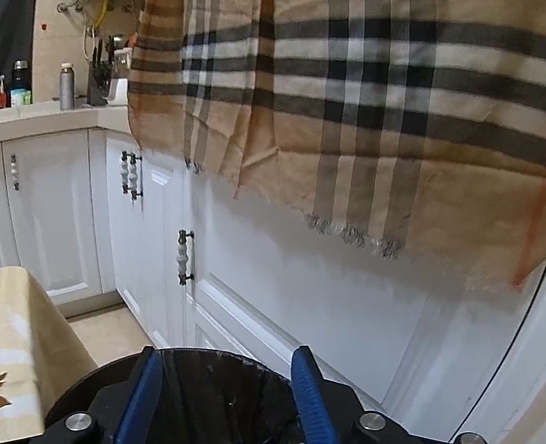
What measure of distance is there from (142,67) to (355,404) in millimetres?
572

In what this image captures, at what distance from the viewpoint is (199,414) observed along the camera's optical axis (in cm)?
36.4

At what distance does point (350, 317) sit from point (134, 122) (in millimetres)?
438

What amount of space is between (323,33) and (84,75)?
1464mm

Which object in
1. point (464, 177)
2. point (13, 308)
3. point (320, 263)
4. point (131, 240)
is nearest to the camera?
point (464, 177)

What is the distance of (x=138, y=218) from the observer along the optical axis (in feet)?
2.90

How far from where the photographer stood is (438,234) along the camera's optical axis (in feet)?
0.87

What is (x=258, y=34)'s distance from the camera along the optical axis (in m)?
0.34

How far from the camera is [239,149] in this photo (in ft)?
1.33

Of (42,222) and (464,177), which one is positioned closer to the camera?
(464,177)

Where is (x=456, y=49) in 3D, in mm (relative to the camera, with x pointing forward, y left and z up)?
(216, -143, 135)

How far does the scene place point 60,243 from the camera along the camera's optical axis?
3.432ft

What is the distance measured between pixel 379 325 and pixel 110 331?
1.08 meters

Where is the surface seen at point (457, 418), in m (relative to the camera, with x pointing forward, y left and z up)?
(0.290, -0.207, -0.198)

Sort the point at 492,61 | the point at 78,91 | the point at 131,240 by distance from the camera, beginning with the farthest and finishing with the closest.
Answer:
the point at 78,91 → the point at 131,240 → the point at 492,61

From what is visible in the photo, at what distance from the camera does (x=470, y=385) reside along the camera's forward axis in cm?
28.0

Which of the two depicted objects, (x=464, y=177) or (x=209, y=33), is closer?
(x=464, y=177)

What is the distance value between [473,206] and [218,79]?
33.7cm

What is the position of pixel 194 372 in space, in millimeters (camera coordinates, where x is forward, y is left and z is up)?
(371, 89, -174)

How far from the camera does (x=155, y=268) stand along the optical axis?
2.801ft

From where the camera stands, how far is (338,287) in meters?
0.41

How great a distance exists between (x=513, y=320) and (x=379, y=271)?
0.506 ft

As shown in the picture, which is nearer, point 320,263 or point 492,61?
point 492,61
